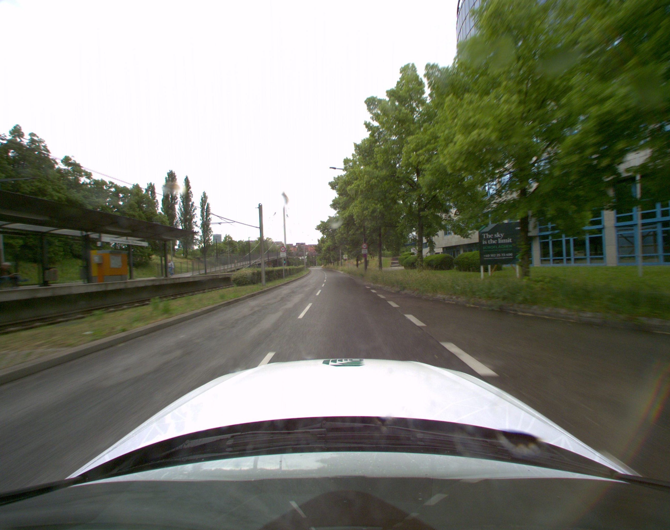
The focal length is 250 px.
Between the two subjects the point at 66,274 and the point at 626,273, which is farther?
the point at 66,274

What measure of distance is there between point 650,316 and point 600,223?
2149 centimetres

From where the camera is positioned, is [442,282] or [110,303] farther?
[110,303]

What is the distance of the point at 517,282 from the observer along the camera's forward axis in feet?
29.8

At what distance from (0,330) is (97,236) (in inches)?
407

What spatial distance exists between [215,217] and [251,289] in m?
5.69

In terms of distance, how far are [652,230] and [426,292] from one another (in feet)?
64.7

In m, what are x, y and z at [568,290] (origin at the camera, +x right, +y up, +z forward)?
(6.80, -0.79, 7.45)

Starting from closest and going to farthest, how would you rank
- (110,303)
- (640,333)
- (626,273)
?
1. (640,333)
2. (110,303)
3. (626,273)

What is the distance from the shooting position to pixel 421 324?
659 centimetres

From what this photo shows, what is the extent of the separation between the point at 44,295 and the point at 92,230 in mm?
5820

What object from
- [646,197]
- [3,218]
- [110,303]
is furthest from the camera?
[110,303]

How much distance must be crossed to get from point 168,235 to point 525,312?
21.5 m

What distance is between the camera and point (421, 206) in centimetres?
1402

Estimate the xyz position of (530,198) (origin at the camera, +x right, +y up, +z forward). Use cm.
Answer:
(670, 225, 881)

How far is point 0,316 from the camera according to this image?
846cm

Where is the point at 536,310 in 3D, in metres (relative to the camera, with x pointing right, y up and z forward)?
(5.99, -1.43, 7.63)

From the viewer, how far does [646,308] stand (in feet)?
19.7

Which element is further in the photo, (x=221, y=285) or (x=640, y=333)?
(x=221, y=285)

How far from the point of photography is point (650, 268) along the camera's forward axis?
15641mm

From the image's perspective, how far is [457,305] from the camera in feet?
31.8

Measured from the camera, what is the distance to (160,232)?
1702 centimetres

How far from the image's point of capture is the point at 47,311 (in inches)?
386
